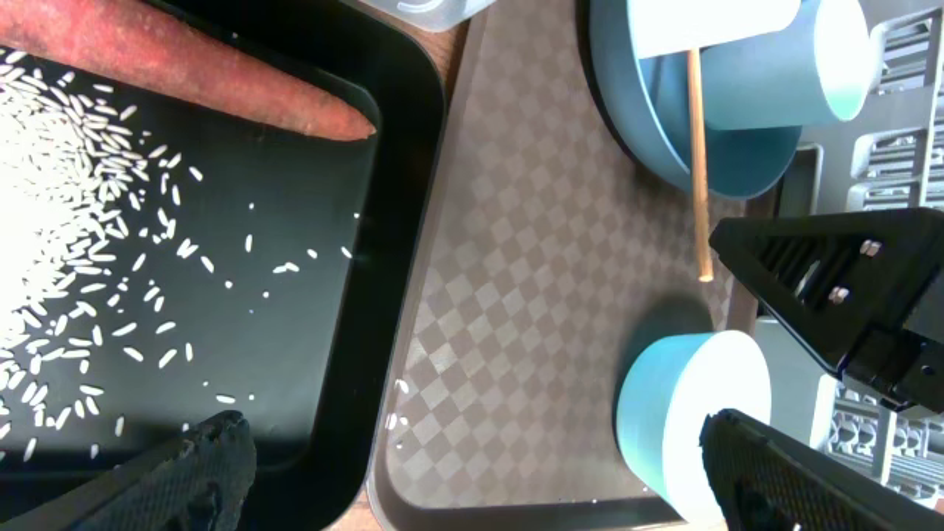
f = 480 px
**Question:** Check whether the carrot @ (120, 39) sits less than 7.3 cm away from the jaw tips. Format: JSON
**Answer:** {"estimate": false}

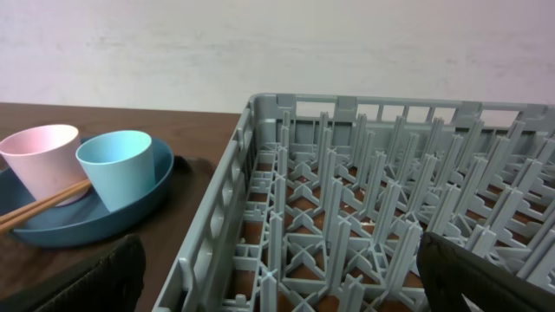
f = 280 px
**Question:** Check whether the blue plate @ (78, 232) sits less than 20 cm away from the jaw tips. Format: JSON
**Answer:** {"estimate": false}

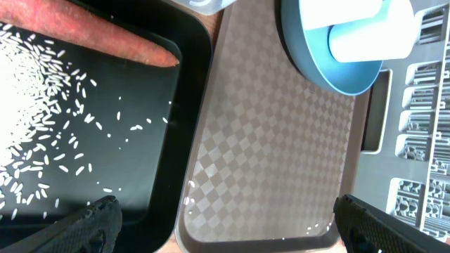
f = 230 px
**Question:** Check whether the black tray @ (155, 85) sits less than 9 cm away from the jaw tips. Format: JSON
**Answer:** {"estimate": false}

